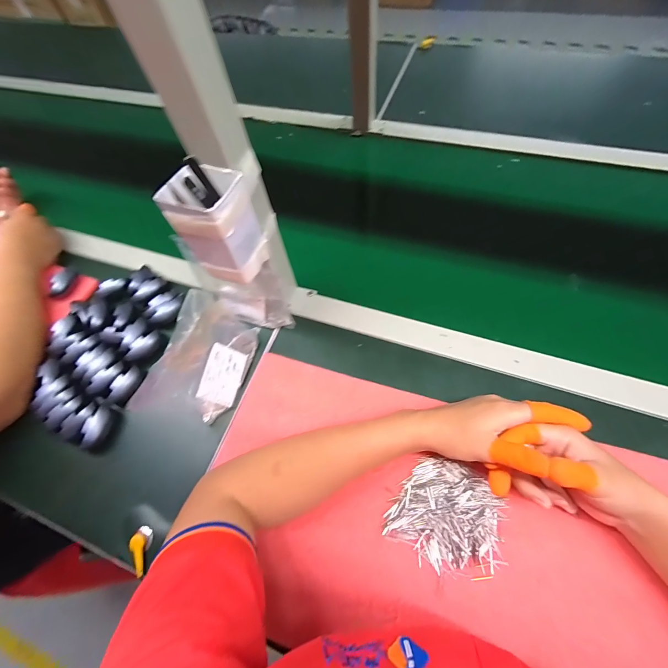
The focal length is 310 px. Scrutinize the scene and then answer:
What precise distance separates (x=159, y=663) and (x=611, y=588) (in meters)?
0.378

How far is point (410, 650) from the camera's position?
0.215 m

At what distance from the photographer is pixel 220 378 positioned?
1.300 ft

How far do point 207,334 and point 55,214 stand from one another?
554 millimetres

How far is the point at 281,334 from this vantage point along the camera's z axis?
1.492 ft

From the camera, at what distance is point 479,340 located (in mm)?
417

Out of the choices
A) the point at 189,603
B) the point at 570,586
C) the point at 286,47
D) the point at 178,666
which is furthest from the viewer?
the point at 286,47

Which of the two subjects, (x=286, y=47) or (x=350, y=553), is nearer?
(x=350, y=553)

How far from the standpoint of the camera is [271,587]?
31.0 cm

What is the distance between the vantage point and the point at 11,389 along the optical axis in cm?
41.7

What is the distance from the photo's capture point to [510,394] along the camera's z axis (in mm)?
391

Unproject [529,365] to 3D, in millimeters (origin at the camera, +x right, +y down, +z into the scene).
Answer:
(249, 40, 400)

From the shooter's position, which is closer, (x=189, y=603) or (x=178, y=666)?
(x=178, y=666)

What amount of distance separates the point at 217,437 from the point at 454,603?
0.308m

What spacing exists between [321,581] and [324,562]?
0.016m

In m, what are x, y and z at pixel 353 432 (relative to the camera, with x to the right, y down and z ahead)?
(0.020, 0.103, 0.328)

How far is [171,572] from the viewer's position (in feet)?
0.689

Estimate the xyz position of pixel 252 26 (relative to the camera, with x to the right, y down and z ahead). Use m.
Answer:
(-0.330, -1.250, 1.275)

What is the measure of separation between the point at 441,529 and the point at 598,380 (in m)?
0.262

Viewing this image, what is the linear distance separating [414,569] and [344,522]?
0.081 meters

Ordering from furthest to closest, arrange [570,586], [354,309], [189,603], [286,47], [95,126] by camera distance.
[95,126] → [286,47] → [354,309] → [570,586] → [189,603]

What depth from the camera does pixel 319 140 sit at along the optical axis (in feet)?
2.226

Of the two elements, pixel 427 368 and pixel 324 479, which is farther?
pixel 427 368
